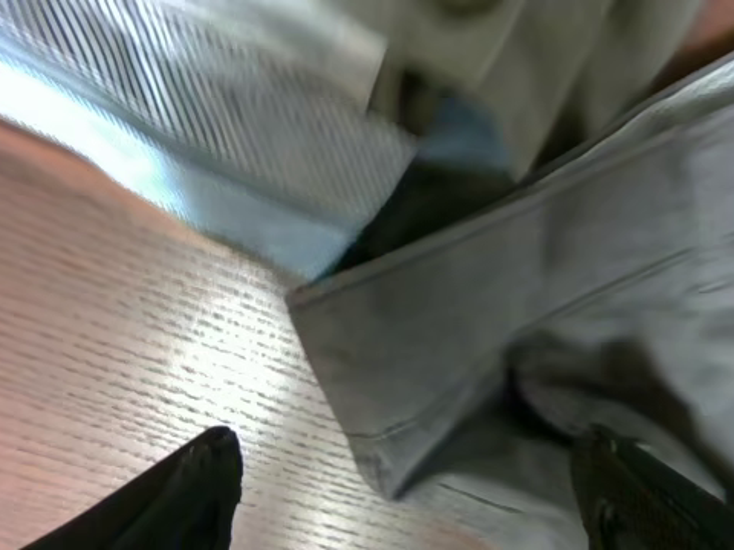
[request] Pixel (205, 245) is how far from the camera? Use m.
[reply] 0.141 m
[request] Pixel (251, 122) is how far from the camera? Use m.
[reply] 0.096 m
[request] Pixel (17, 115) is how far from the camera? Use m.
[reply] 0.096 m
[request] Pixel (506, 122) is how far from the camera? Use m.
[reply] 0.098 m
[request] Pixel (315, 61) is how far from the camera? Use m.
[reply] 0.091 m
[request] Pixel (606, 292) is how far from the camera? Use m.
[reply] 0.143 m
